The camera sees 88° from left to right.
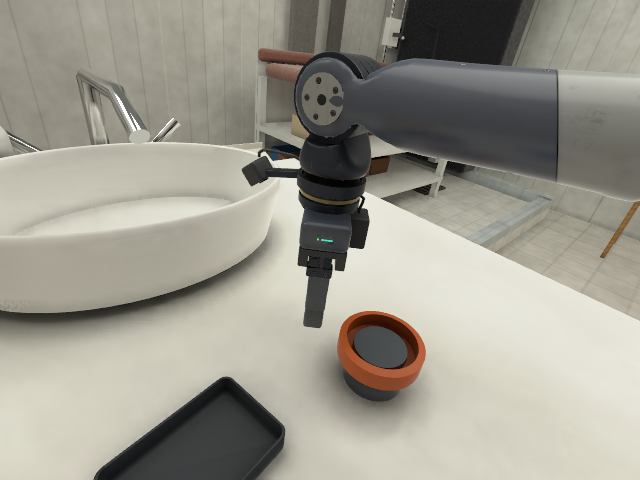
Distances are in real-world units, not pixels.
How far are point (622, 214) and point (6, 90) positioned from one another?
4.718 metres

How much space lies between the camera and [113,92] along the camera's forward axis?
445 mm

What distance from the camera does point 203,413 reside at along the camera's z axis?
33.1 cm

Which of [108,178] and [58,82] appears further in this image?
[58,82]

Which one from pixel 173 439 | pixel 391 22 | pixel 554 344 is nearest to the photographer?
pixel 173 439

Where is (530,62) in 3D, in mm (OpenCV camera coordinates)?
(2072, -1747, 3291)

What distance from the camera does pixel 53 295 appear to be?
38.0 centimetres

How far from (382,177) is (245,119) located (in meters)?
1.281

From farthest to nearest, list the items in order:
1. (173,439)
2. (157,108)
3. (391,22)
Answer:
1. (391,22)
2. (157,108)
3. (173,439)

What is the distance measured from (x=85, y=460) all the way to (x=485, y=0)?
380.2 cm

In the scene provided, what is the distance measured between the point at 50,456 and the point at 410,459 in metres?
0.320

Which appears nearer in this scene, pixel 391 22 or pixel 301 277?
pixel 301 277

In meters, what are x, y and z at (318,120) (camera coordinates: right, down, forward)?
(-0.001, -0.100, 0.280)

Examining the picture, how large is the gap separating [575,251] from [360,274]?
2895 millimetres

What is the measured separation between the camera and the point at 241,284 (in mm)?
515

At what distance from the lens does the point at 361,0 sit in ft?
10.323

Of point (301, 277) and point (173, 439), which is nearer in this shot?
point (173, 439)

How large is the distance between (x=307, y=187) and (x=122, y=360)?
0.937 ft

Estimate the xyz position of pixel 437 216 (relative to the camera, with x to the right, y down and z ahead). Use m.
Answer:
(0.935, -0.187, 2.661)

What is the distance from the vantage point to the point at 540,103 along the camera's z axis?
205 millimetres

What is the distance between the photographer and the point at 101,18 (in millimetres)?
1978

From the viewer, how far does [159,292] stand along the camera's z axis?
44.1cm

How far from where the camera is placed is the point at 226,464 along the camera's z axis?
29.4 cm
